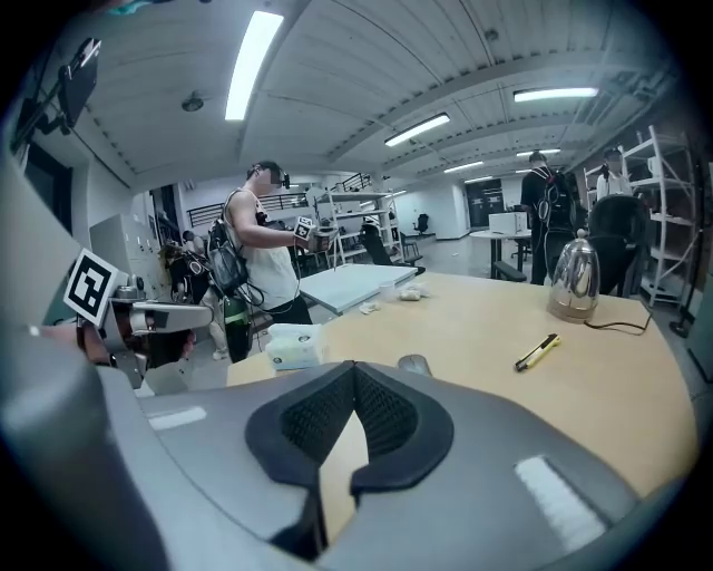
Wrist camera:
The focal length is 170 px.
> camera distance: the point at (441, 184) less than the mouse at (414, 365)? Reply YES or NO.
NO
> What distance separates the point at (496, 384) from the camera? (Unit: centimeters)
About 22.7 centimeters.
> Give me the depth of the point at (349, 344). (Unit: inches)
18.0 inches from the camera.
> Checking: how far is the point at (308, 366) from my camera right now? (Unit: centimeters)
It's roughly 38.4 centimeters from the lens.
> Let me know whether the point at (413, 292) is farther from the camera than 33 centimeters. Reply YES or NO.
YES
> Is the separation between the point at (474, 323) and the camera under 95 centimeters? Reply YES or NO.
YES
